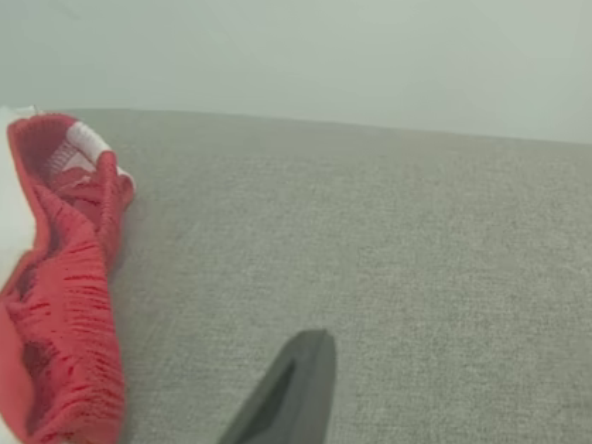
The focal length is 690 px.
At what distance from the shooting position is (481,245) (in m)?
0.28

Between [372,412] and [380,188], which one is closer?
[372,412]

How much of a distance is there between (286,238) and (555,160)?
0.540ft

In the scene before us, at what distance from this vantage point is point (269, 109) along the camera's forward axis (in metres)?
0.62

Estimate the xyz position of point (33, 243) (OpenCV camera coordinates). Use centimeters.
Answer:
(-8.4, 0.8, 24.6)

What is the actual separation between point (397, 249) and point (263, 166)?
109 millimetres

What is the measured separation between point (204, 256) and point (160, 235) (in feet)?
0.09

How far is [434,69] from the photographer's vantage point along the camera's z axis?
575 millimetres

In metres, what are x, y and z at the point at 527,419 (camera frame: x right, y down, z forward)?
(0.069, 0.059, 0.193)

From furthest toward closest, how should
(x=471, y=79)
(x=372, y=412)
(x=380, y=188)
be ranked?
(x=471, y=79) > (x=380, y=188) > (x=372, y=412)

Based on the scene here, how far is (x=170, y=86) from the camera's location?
2.080 feet

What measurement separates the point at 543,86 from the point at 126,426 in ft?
1.52

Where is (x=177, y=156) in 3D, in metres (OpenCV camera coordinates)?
(-0.059, -0.033, 0.386)

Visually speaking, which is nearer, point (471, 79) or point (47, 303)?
point (47, 303)

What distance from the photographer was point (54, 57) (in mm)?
647

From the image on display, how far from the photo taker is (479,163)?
1.181ft

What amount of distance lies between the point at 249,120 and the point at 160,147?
65 mm

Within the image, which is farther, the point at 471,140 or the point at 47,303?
the point at 471,140

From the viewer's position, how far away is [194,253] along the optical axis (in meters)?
0.29

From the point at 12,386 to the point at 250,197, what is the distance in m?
0.17

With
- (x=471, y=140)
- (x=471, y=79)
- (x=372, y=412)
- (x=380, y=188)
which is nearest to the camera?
(x=372, y=412)

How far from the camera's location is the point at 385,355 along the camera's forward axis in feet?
0.74

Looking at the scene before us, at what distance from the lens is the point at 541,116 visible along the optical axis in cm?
57.0
